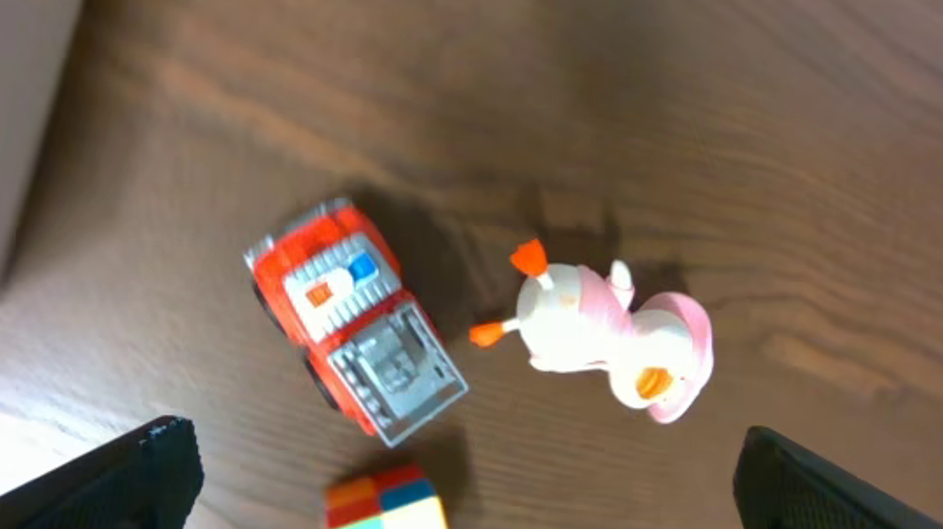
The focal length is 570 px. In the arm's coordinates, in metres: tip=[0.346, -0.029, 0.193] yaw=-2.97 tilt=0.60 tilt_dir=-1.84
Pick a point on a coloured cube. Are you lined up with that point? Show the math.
Coloured cube: pixel (391, 524)
Going straight down, the gripper lands at: (369, 386)
Error right in the image: about 0.016 m
Error up in the image: about -0.063 m
Image right, in the arm's axes = (cos(yaw), sin(yaw)) = (cos(-2.97), sin(-2.97)) = (-0.985, -0.171)
Image up, in the arm's axes = (-sin(yaw), cos(yaw)) = (0.171, -0.985)
Move = error right * image right + error up * image up = 0.016 * (-0.985, -0.171) + (-0.063) * (0.171, -0.985) = (-0.027, 0.059) m
Goal = tip + move = (0.346, -0.029) + (-0.027, 0.059) = (0.319, 0.030) m
Distance to move = sqrt((-0.027)^2 + 0.059^2) = 0.065 m
Lined up (within 0.02 m)? 0.065 >= 0.02, so no
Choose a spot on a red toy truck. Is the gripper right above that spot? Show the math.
Red toy truck: pixel (351, 314)
Going straight down, the gripper lands at: (369, 386)
Error right in the image: about -0.007 m
Error up in the image: about 0.027 m
Image right, in the arm's axes = (cos(yaw), sin(yaw)) = (cos(-2.97), sin(-2.97)) = (-0.985, -0.171)
Image up, in the arm's axes = (-sin(yaw), cos(yaw)) = (0.171, -0.985)
Move = error right * image right + error up * image up = -0.007 * (-0.985, -0.171) + 0.027 * (0.171, -0.985) = (0.012, -0.025) m
Goal = tip + move = (0.346, -0.029) + (0.012, -0.025) = (0.358, -0.054) m
Distance to move = sqrt(0.012^2 + (-0.025)^2) = 0.028 m
Lined up (within 0.02 m)? 0.028 >= 0.02, so no
